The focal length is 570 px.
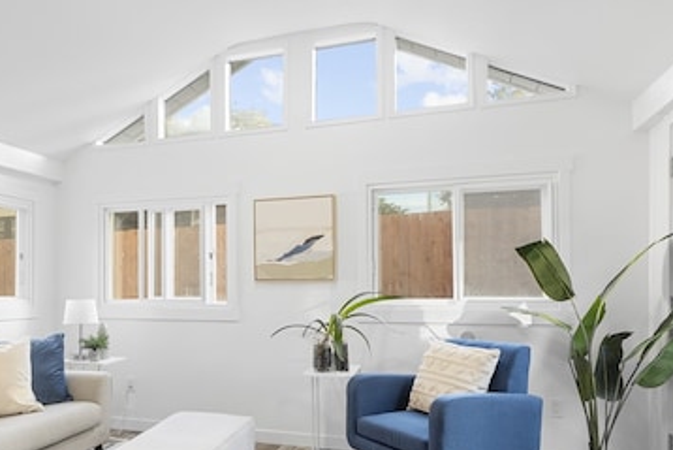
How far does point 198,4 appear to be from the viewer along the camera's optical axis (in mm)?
3589

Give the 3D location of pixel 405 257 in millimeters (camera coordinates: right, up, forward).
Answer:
(482, -248, 4310)

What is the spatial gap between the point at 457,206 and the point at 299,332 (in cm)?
148

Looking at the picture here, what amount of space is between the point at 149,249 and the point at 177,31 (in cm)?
187

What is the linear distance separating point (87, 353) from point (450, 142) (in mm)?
3139

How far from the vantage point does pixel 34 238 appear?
182 inches

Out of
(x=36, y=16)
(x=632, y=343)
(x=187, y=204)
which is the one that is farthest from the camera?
(x=187, y=204)

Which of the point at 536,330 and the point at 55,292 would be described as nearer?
the point at 536,330

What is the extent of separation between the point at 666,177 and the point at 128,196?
3862 millimetres

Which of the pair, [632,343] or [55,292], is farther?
[55,292]

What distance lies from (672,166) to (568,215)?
620 mm

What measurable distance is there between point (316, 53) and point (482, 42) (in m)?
1.29

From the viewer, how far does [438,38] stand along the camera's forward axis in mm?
4161

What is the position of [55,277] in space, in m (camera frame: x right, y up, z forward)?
(-2.54, -0.47, 4.83)

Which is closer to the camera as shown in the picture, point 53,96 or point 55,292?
point 53,96

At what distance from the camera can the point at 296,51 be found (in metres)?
4.57

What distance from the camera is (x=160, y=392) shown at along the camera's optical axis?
4.52 metres

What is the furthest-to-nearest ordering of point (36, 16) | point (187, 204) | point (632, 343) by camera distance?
point (187, 204)
point (632, 343)
point (36, 16)

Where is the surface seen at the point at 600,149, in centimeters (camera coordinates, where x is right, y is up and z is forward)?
(168, 47, 405)

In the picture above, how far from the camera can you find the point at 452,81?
4350mm

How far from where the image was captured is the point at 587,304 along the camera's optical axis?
3970mm

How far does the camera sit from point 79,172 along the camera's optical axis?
16.1 ft

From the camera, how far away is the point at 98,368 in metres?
4.36
